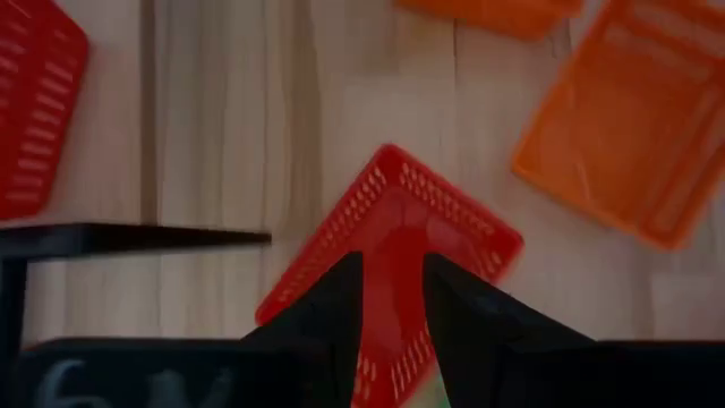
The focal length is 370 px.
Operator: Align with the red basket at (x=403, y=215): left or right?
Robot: right
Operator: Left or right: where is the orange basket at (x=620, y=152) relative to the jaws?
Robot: right
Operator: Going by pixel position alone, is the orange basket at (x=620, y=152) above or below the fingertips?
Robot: above
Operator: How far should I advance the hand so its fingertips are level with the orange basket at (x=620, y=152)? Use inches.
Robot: 7.2 in
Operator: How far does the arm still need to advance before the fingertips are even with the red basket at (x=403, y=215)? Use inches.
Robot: 6.9 in
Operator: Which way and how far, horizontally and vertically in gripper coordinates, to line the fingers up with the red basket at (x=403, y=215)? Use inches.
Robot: 0.8 in right and 2.0 in down
